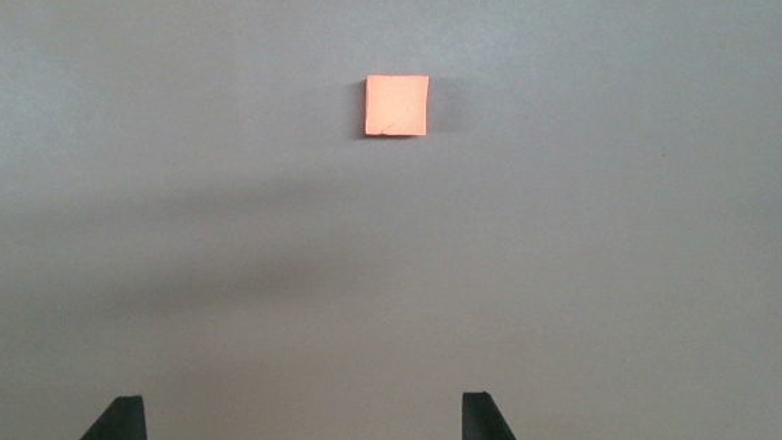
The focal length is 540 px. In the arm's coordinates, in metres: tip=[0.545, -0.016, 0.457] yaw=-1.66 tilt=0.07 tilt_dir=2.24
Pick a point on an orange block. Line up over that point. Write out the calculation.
Orange block: at (397, 98)
Where the gripper would land: (347, 191)
Gap right in the image ~ 0.054 m
Gap up in the image ~ 0.103 m
Image right, in the arm's axes = (cos(yaw), sin(yaw)) = (cos(-1.66), sin(-1.66)) = (-0.089, -0.996)
Image up, in the arm's axes = (-sin(yaw), cos(yaw)) = (0.996, -0.089)
Move = gap right * image right + gap up * image up = 0.054 * (-0.089, -0.996) + 0.103 * (0.996, -0.089) = (0.098, -0.063) m
New position = tip + move = (0.545, -0.016) + (0.098, -0.063) = (0.643, -0.079) m
Distance to move = sqrt(0.098**2 + (-0.063)**2) = 0.117 m
Already lined up (within 0.02 m)? 0.117 >= 0.02, so no
